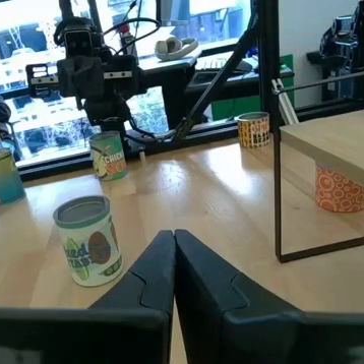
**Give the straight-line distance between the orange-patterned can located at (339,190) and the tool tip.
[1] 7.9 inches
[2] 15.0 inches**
2

